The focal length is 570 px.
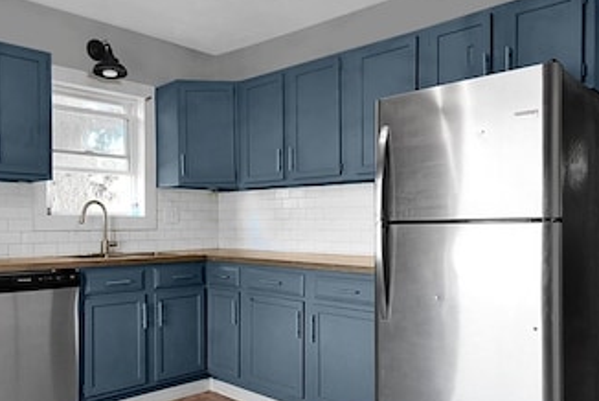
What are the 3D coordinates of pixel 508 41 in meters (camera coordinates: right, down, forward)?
(1.00, -0.76, 2.87)

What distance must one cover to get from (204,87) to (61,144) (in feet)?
3.71

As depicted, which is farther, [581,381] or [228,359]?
[228,359]

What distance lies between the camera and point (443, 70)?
10.2 feet

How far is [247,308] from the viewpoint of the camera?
3713mm

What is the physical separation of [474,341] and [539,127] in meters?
0.86

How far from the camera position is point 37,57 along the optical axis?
11.3 ft

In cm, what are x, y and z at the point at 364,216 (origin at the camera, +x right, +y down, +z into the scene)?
(43, 11, 386)

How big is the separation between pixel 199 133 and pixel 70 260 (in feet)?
4.69

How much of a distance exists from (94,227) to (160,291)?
0.74 meters

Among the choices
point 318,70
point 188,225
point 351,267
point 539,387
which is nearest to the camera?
point 539,387

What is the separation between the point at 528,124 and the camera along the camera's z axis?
2210 millimetres

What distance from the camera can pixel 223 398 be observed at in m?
3.84

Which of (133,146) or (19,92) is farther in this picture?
(133,146)

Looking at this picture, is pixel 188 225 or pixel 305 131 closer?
pixel 305 131

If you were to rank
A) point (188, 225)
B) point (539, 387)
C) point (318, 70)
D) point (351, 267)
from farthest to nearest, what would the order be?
1. point (188, 225)
2. point (318, 70)
3. point (351, 267)
4. point (539, 387)

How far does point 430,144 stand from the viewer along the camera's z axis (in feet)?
8.11

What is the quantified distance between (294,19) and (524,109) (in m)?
2.36

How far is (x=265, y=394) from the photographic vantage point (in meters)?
3.58

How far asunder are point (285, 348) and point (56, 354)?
4.46 feet

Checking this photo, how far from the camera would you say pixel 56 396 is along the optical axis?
310 centimetres

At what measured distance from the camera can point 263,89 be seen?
4156mm

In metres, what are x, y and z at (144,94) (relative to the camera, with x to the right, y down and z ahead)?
(-1.21, -0.81, 4.35)
